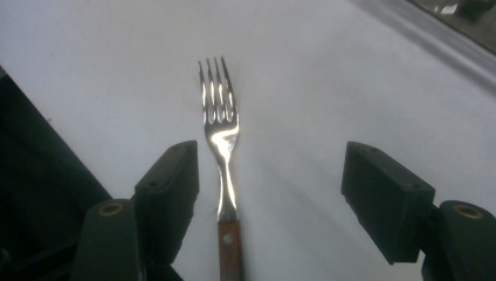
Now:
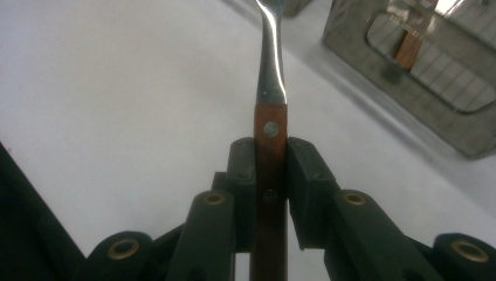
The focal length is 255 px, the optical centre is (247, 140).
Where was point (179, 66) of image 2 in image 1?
[220, 22]
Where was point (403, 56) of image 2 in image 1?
out of view
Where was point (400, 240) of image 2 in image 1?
on the gripper
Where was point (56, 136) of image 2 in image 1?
[96, 104]
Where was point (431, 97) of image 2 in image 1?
out of view
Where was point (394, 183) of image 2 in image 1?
[479, 137]
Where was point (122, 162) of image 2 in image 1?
[167, 127]
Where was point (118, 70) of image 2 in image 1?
[155, 32]
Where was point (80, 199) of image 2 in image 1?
[126, 168]
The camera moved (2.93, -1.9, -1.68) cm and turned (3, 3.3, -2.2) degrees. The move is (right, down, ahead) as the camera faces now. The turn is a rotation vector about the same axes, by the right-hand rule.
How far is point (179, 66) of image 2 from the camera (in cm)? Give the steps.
Same point in image 1: (220, 22)
Lens distortion: small
Without the rotation = (220, 22) rotated by (-3, -3.3, 2.2) degrees = (210, 36)
Shift in x = 210 - 179 = 31 px
Pixels from centre = 210 - 247 = -37 px
Depth = (focal length · move right - pixels from centre · move ahead) / shift = (255 · 2.93 - (-37) · (-1.68)) / 31 = (747.15 - 62.16) / 31 = 684.99 / 31 = 22.1 cm
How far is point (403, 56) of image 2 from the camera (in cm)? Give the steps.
Same point in image 1: out of view, so can't triangulate
Depth by eye ≈ 20.8 cm
